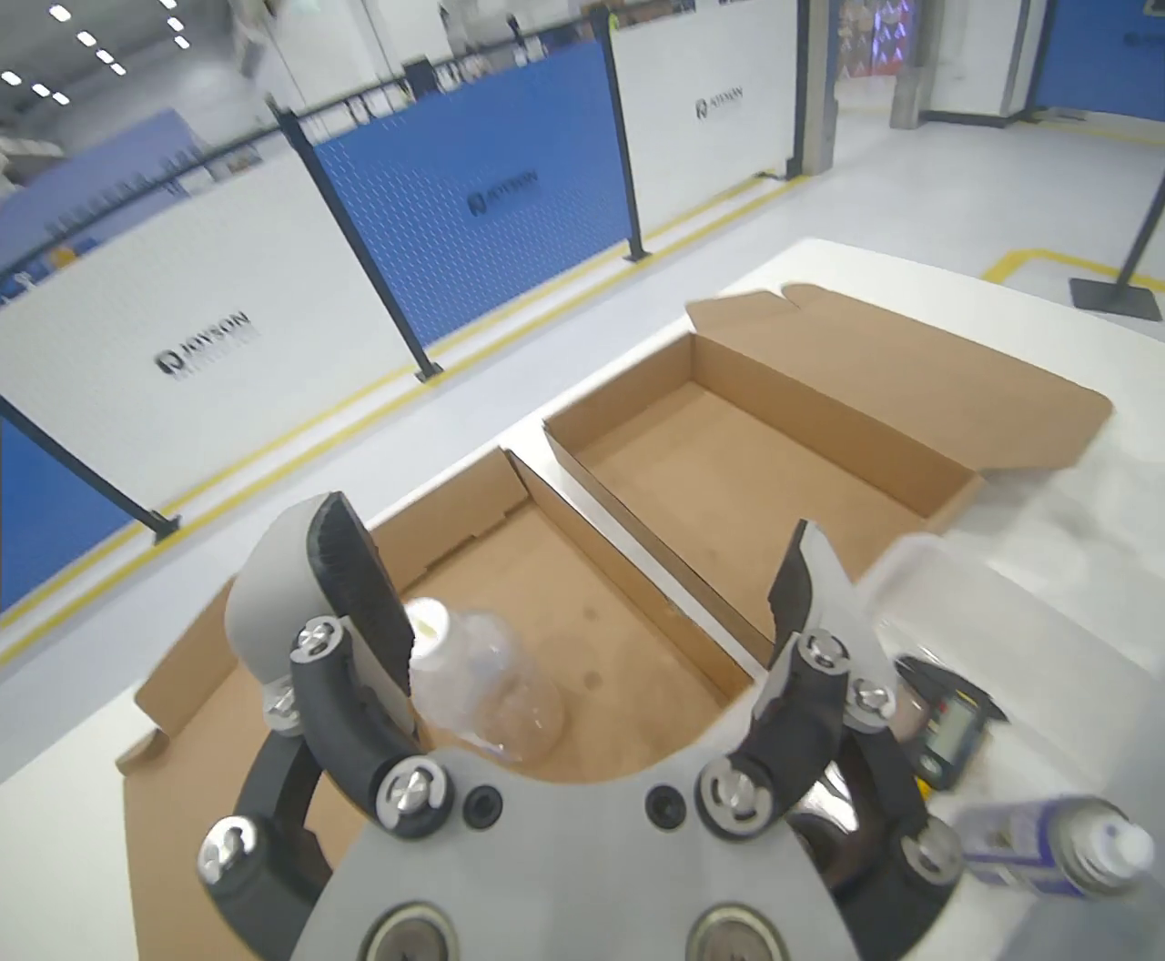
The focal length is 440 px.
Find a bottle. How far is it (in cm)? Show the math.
Pixel: (475, 682)
Edges: (451, 731), (506, 623)
Size in the image = √((506 − 451)² + (731 − 623)²) = 121 px
Actual size ≈ 6.4 cm
Distance = focal length × actual size ÷ size in the image = 440 × 6.4 ÷ 121 = 23.3 cm
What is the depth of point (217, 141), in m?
1.802
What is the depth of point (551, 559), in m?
0.425
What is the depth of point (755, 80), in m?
2.422
